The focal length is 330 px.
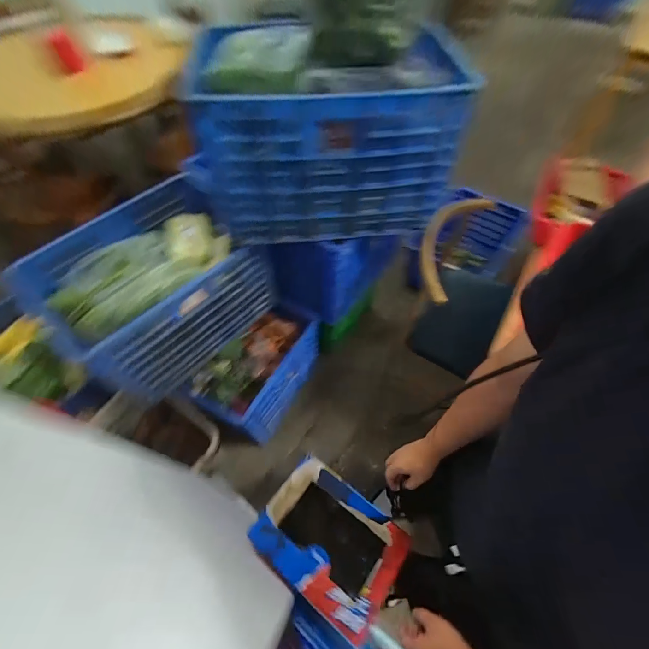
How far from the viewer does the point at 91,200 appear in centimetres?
166.5

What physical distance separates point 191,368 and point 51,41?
182.1 centimetres

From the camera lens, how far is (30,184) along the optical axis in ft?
4.868

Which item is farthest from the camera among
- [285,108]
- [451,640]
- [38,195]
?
[38,195]

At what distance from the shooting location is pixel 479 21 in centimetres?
156.7

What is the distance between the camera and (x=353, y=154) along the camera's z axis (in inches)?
27.21

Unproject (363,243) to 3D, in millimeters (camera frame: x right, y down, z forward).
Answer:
(109, -226, 911)

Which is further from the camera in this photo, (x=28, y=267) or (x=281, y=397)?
(x=281, y=397)

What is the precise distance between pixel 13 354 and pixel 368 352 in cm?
137.4

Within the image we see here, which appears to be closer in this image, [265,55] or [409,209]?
[265,55]

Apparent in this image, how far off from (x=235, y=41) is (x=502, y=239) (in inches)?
63.42

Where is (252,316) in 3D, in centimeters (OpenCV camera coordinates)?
(-26.2, -2.8, 118.5)

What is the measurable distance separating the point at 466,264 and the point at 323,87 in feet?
4.244

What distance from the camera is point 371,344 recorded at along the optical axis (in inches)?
61.39

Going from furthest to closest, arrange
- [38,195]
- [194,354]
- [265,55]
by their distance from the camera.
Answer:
[38,195]
[194,354]
[265,55]

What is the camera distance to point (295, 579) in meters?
0.668

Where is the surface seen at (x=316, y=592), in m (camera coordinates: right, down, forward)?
(-0.015, 0.539, 0.657)

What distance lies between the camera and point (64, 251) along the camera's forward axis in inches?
35.72

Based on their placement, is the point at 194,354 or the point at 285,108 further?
the point at 194,354

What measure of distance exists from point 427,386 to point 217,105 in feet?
4.487

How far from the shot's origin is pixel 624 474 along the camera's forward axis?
358 millimetres

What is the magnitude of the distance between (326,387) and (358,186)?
0.975 meters

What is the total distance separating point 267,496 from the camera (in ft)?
4.000
